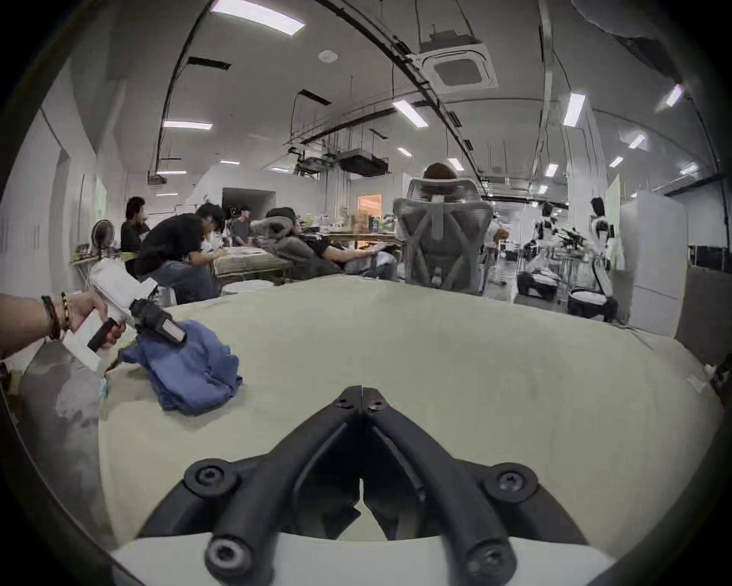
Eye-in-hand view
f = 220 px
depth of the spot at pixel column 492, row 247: 1.26m
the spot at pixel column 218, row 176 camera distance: 4.79m
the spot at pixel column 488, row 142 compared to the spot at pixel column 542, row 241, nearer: The spot at pixel column 542, row 241
